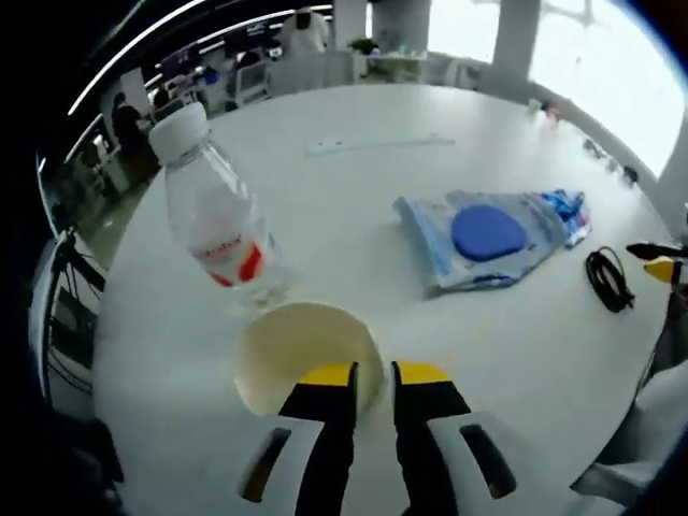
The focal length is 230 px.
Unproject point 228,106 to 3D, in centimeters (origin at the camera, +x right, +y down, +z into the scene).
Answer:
(-143.3, -163.9, 161.3)

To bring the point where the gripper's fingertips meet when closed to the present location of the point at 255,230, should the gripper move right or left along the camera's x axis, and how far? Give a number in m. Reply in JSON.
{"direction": "left", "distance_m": 0.063}

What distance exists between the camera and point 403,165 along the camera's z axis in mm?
330

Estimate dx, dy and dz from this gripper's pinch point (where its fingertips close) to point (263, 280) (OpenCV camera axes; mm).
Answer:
(-69, -40, 24)

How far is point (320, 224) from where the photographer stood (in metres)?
0.26

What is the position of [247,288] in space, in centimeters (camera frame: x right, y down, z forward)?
(-8.4, 1.7, 14.5)

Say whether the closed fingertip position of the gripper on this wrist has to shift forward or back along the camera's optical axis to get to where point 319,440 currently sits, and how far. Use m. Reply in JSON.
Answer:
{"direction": "back", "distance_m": 0.070}

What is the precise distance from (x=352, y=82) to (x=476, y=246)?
1.15m

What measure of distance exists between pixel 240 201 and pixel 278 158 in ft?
0.99

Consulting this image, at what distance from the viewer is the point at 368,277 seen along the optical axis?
0.22m

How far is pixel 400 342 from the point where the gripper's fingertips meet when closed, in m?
0.07

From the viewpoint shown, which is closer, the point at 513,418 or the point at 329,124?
the point at 513,418

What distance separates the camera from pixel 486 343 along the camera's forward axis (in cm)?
17.8

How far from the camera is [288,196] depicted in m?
0.29

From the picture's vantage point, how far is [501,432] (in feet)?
0.15

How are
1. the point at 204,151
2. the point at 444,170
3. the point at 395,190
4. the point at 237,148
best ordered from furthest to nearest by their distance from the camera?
the point at 237,148 > the point at 444,170 > the point at 395,190 > the point at 204,151

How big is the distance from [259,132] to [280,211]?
1.097ft

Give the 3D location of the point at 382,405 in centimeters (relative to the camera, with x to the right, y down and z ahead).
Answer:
(1.2, 10.9, 15.3)

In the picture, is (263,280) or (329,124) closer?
(263,280)

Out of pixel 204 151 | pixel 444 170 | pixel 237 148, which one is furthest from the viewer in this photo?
pixel 237 148

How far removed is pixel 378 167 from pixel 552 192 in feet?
1.06

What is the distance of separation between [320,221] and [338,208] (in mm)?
30

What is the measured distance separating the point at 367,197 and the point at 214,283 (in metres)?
0.21

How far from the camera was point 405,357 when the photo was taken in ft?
0.57

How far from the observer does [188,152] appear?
75 mm

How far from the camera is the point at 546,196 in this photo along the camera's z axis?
0.28 m

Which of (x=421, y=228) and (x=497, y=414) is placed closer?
(x=497, y=414)
